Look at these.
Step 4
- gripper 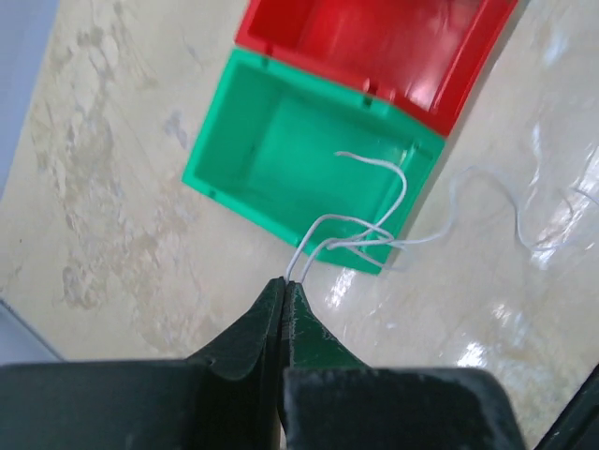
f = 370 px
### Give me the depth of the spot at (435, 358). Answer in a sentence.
The spot at (435, 358) sits about 31.5 cm away.

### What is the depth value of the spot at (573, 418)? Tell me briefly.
Approximately 27.7 cm.

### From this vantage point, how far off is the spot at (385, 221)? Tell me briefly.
Somewhere near 28.6 cm.

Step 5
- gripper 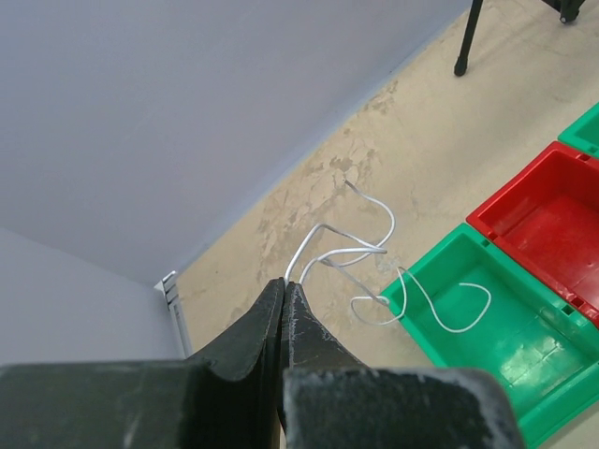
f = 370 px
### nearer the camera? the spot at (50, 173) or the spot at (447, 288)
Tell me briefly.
Looks like the spot at (447, 288).

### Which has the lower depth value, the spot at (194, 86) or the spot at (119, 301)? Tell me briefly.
Should be the spot at (194, 86).

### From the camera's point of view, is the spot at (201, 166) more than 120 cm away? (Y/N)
N

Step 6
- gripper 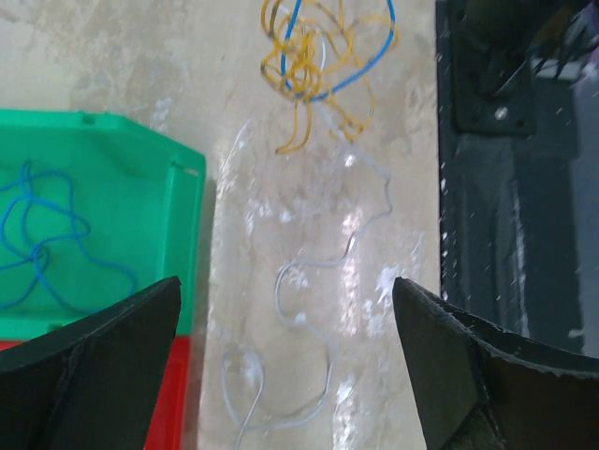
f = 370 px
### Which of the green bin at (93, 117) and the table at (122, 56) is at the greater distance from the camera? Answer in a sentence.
The more distant is the table.

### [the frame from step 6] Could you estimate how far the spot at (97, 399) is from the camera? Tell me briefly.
Depth: 9.0 cm.

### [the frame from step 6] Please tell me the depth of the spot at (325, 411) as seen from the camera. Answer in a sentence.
I'd say 25.6 cm.

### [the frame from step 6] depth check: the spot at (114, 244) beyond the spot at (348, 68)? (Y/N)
N

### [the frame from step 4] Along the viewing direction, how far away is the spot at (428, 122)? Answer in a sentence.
The camera is 26.4 cm from the spot at (428, 122).

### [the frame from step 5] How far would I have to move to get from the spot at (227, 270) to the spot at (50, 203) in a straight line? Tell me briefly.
Around 30.4 cm, point to point.

